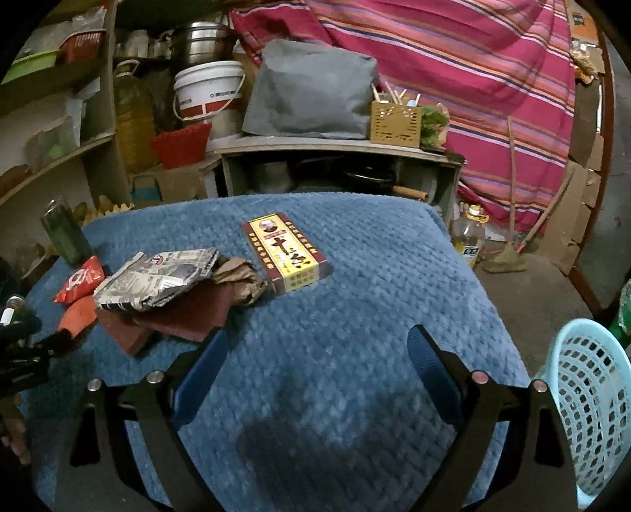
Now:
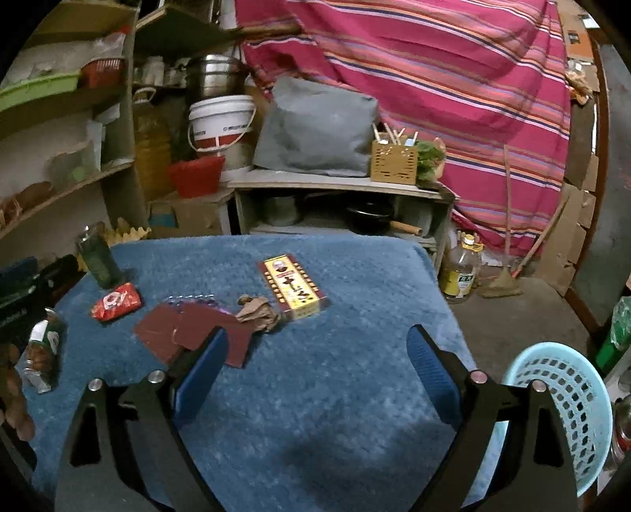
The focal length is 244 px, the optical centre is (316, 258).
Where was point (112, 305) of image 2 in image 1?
[75, 284]
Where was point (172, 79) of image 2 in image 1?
[157, 51]
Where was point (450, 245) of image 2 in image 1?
[453, 216]
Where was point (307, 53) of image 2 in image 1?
[300, 17]
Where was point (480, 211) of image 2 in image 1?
[484, 183]
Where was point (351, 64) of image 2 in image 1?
[346, 28]
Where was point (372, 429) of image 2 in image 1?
[400, 443]
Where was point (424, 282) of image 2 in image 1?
[445, 244]
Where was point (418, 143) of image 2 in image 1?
[420, 106]
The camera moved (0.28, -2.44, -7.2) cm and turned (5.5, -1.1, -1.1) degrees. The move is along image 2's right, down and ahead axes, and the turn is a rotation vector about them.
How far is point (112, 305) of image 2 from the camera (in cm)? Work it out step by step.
Same point in image 1: (75, 284)
Lens distortion: too large to triangulate
Estimated depth ≈ 27.8 cm
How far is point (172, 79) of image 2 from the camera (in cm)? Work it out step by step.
Same point in image 1: (157, 51)
Lens distortion: too large to triangulate
Estimated depth ≈ 77.8 cm
